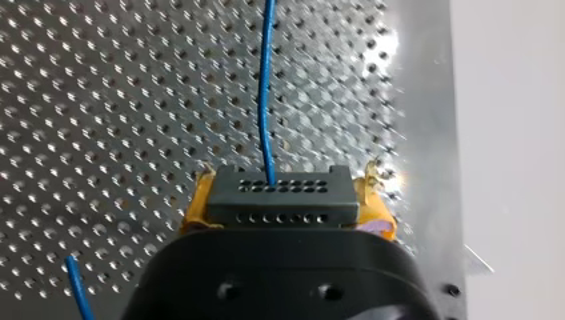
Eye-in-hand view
Q: Taking depth into account, what's the distance between the holey table at 100,100 and the point at 71,248? A rough figure will do. Don't use digits.
A: Thirteen centimetres
Q: I want to know how far the point at 71,248 is from the camera. A rough figure will do. Don't use digits.
A: Thirty-three centimetres
Q: Has the point at 240,48 got more than 70 centimetres of space between it and the camera? (yes/no)
A: No
Q: From this vantage point, how far off is the point at 465,103? A rough figure will do. Don't use digits.
A: Thirty-six centimetres
Q: How far away from the viewer does the holey table at 100,100 sit? A rough figure will do. Don't use digits.
A: Thirty-three centimetres
Q: how far away is the point at 240,48 from the point at 184,47
A rough figure will do. Don't use digits.
A: Five centimetres
